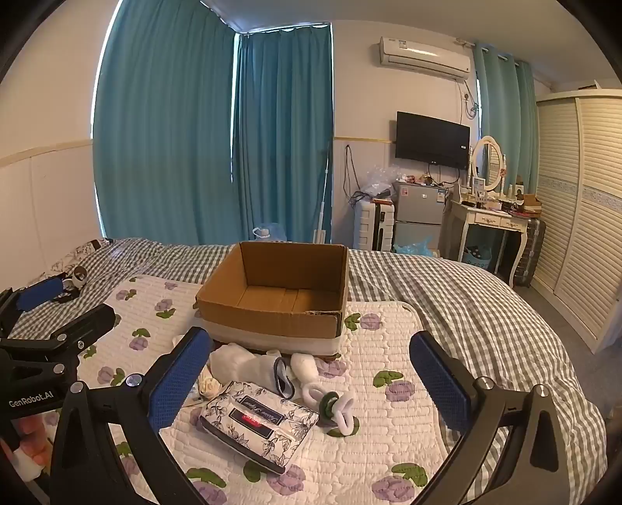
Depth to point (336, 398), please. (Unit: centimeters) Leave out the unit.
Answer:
28.0
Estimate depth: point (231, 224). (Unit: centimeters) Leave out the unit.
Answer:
218.7
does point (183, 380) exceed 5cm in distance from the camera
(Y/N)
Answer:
Y
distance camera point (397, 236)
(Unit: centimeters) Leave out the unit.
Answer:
178.6
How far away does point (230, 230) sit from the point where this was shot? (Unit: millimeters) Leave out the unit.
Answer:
2170
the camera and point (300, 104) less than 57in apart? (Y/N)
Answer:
N
